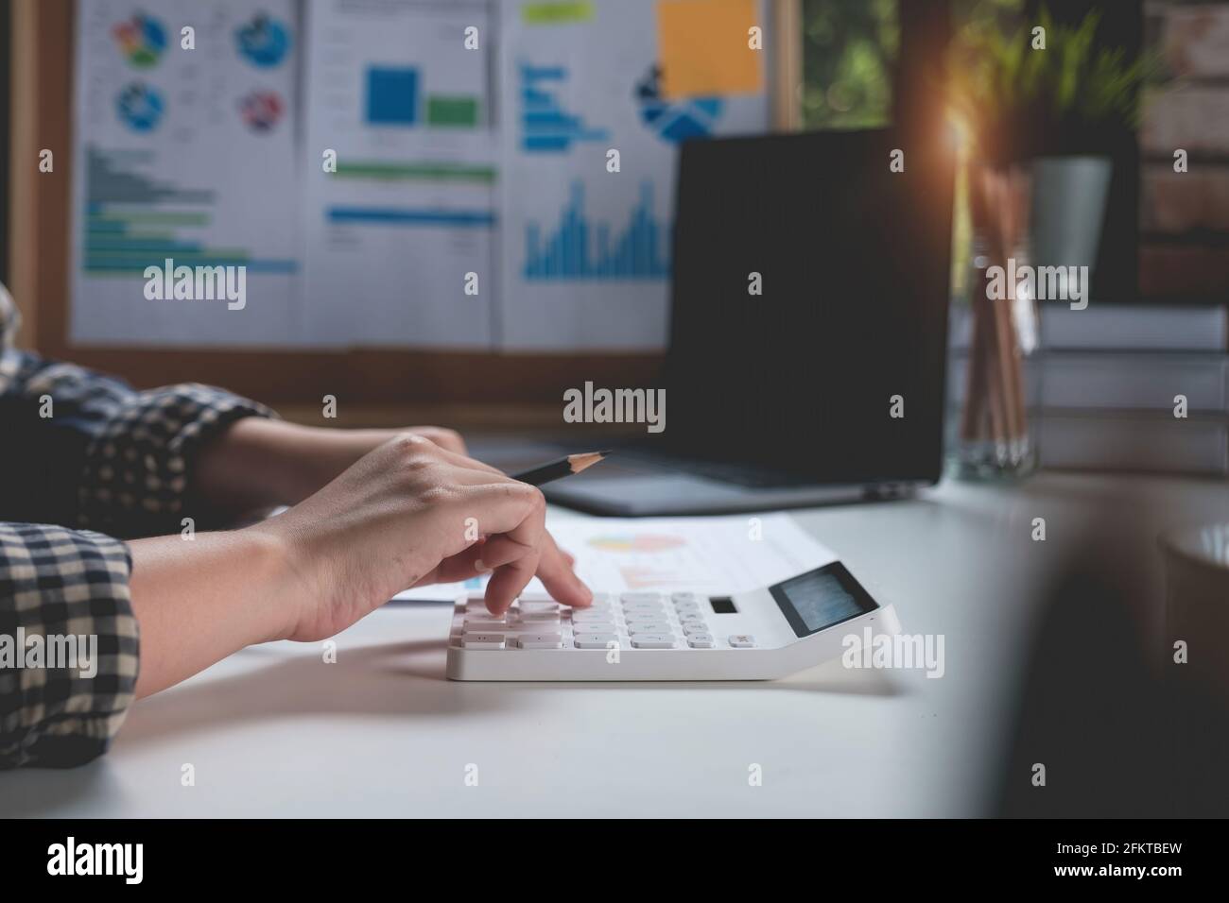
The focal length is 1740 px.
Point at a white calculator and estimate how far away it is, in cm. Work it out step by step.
Position in the image: (668, 636)
Endpoints: (451, 650), (893, 617)
Span in pixels = √((893 - 451)² + (650 - 617)²) = 443 px
True span ≈ 17.6 cm
Distance from the camera = focal length × true span / span in pixels = 1740 × 17.6 / 443 = 69.1 cm
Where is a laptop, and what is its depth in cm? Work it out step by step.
Position in the image: (799, 335)
Endpoints: (711, 513), (891, 129)
Span in pixels = √((891 - 711)² + (513 - 129)²) = 424 px
True span ≈ 25.2 cm
Distance from the camera = focal length × true span / span in pixels = 1740 × 25.2 / 424 = 103.4 cm
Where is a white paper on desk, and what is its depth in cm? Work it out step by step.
Position in the image: (672, 554)
Endpoints: (400, 595), (831, 551)
Span in pixels = √((831 - 400)² + (595 - 551)²) = 433 px
True span ≈ 20.4 cm
Distance from the camera = focal length × true span / span in pixels = 1740 × 20.4 / 433 = 82.0 cm
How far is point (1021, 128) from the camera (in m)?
1.168
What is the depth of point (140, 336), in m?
1.247
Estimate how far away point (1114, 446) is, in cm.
109.9
